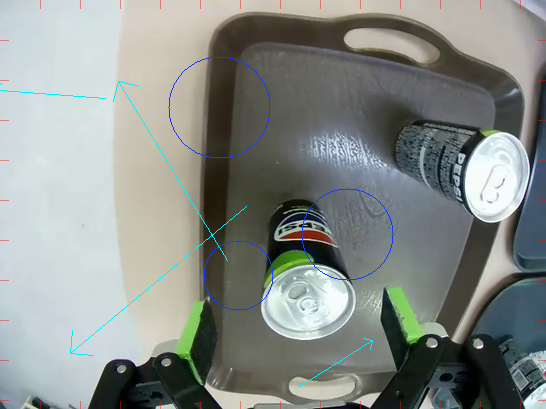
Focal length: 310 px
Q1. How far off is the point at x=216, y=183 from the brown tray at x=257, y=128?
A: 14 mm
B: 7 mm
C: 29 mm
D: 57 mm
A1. D

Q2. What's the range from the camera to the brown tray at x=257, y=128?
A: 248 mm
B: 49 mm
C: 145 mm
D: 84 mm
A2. A

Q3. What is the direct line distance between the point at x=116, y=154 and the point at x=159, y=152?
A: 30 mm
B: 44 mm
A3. B

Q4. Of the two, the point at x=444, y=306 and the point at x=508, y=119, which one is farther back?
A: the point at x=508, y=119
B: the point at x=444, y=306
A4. B

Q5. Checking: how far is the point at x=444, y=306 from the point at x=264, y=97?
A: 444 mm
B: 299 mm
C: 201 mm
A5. B

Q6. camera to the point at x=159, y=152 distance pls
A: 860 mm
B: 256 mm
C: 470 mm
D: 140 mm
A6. B

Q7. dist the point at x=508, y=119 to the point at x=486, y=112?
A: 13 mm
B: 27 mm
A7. B

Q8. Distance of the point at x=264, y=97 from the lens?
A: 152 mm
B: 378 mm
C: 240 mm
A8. C

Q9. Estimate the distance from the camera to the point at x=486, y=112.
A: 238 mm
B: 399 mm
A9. A

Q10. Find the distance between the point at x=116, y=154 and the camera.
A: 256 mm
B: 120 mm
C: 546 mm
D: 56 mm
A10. A

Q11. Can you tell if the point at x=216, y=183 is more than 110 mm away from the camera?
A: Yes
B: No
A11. A

